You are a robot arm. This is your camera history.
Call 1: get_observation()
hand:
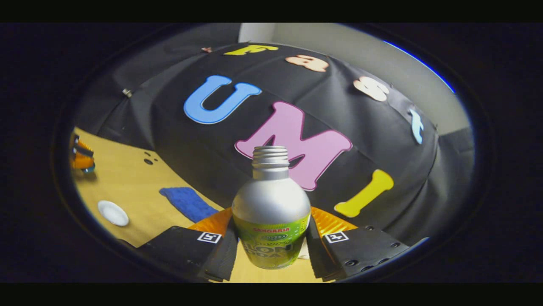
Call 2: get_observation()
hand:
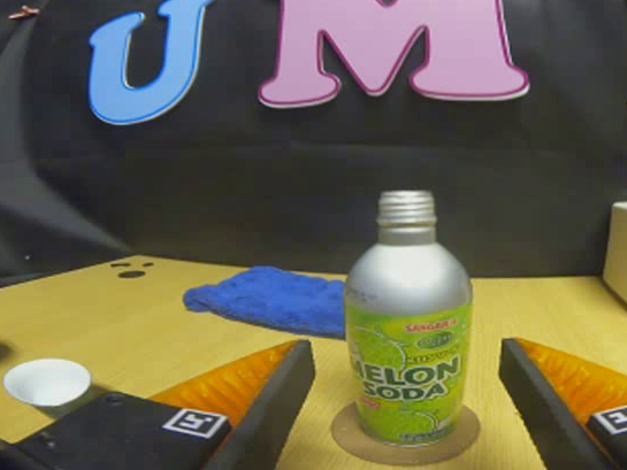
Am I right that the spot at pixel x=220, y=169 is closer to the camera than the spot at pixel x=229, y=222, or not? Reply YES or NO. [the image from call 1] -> NO.
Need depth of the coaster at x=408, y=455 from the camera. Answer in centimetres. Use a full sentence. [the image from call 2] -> The scene depth at the coaster at x=408, y=455 is 19.3 centimeters.
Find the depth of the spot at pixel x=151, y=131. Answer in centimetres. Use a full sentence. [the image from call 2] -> Measured from the camera, the spot at pixel x=151, y=131 is 58.2 centimeters away.
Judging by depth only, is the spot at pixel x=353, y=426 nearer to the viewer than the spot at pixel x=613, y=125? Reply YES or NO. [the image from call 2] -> YES.
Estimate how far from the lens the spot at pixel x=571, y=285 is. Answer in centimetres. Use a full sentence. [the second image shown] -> Seen from the camera, the spot at pixel x=571, y=285 lies at a depth of 43.6 centimeters.
